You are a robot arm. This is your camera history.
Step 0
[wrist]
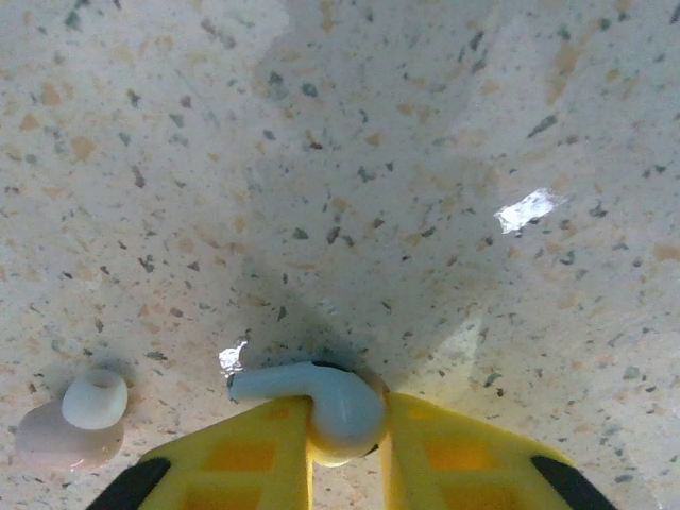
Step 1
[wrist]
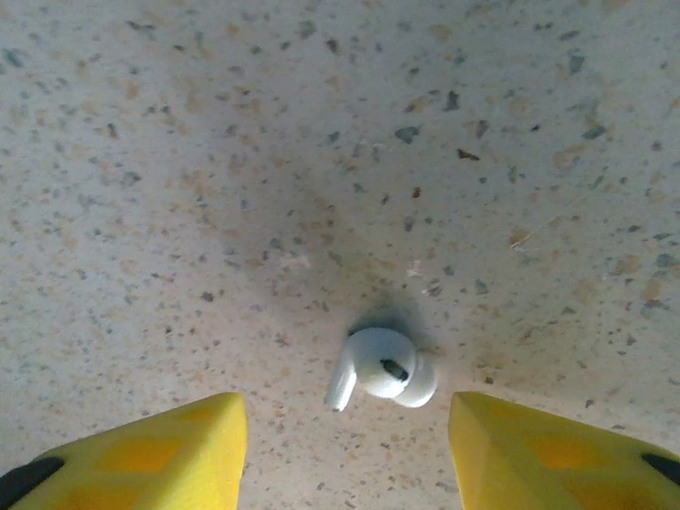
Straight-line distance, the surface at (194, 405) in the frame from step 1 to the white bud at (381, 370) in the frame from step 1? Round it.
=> Approximately 0.04 metres.
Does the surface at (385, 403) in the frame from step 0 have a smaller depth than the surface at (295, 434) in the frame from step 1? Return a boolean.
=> True
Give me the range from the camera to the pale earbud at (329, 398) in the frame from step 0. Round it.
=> Approximately 0.08 metres.
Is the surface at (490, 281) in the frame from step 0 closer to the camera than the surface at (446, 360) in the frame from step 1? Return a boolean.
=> True
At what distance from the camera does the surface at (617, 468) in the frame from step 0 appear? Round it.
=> Approximately 0.10 metres.
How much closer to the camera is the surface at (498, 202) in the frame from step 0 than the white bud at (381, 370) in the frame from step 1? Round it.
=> 0.03 metres.
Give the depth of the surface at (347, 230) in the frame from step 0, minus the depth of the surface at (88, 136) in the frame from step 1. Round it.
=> -0.03 metres.
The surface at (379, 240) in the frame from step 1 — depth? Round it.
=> Approximately 0.09 metres.
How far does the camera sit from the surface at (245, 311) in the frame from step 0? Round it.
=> Approximately 0.08 metres.
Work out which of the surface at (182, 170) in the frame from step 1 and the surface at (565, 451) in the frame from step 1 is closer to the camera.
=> The surface at (565, 451) in the frame from step 1.
